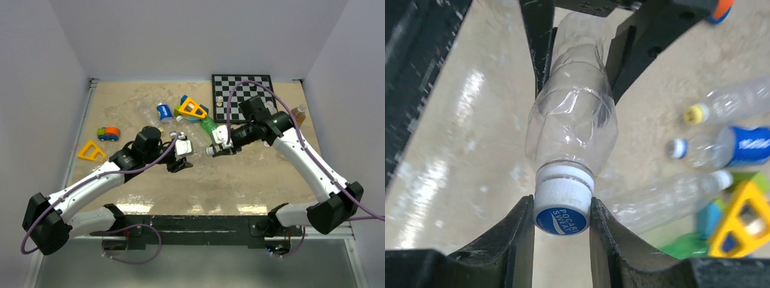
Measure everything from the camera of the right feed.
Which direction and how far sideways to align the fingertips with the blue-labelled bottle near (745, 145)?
10.9 inches right
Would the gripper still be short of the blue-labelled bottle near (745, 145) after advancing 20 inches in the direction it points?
no
